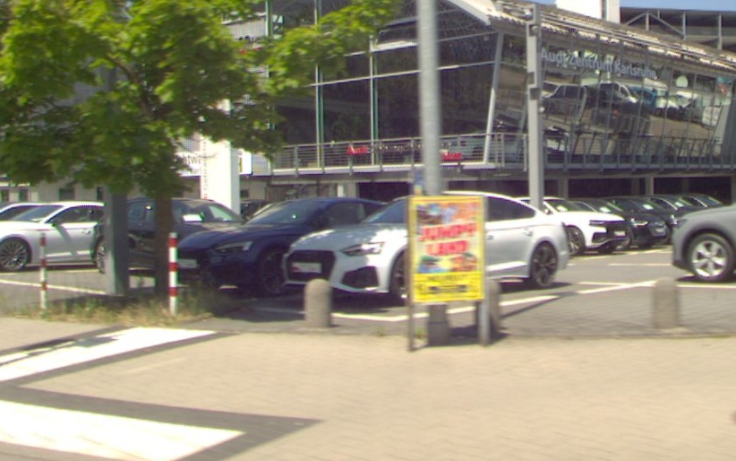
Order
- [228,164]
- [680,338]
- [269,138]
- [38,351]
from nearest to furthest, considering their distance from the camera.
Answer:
[680,338] < [38,351] < [269,138] < [228,164]

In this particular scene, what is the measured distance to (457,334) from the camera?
26.2ft

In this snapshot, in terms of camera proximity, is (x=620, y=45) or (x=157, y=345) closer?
(x=157, y=345)

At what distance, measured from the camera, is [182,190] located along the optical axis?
32.1ft

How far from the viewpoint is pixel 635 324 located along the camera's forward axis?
8.55m

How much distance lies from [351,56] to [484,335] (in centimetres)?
408

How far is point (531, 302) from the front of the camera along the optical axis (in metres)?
10.9

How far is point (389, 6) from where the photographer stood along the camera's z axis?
399 inches

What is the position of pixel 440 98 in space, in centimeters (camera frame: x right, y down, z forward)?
(63, -110, 751)

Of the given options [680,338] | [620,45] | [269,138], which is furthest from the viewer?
[620,45]

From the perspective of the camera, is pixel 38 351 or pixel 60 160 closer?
pixel 38 351

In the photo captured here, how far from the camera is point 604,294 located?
464 inches

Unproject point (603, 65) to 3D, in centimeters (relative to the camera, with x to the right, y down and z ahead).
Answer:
(868, -581, 3145)

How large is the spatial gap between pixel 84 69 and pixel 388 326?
13.6 ft

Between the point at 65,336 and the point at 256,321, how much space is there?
6.08ft

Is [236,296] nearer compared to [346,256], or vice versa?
[346,256]

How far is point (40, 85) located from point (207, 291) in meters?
2.94

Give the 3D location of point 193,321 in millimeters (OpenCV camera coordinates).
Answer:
(-1800, 902, 9409)

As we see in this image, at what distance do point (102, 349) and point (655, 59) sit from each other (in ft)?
105

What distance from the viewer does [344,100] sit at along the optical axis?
4532 cm

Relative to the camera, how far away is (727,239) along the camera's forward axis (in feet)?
42.0

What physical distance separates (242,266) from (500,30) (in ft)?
61.7

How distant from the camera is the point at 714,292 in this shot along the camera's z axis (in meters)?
11.6
